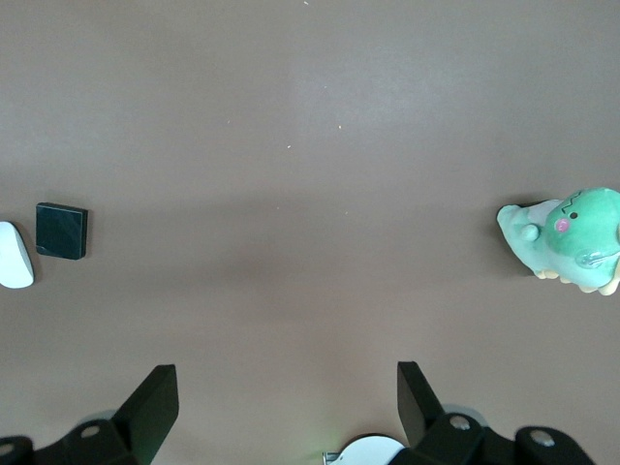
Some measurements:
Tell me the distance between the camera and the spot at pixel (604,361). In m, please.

0.667 m

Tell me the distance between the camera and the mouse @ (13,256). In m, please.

0.603 m

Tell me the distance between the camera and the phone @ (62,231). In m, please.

0.594 m

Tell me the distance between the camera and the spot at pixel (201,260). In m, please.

0.622 m

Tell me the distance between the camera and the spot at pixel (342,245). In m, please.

0.616 m

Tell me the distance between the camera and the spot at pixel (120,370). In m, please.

0.670 m

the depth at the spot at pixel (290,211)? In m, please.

0.603 m

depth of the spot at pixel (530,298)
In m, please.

0.639 m

